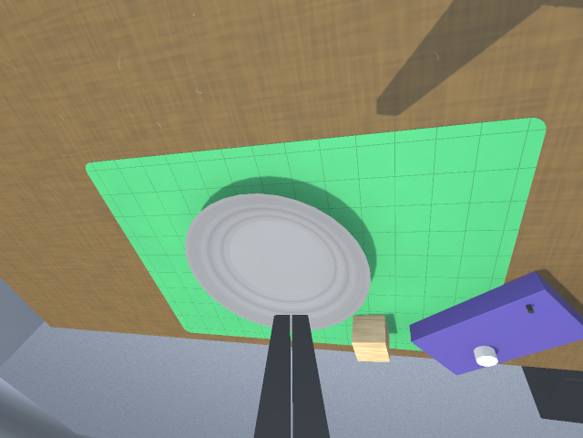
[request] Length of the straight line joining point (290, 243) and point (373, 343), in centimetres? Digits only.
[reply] 13.9
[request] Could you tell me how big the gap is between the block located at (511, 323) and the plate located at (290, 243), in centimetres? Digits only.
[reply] 7.2
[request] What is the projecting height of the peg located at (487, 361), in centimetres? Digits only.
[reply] 1.1
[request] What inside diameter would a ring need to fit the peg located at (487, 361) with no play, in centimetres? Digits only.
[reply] 1.9
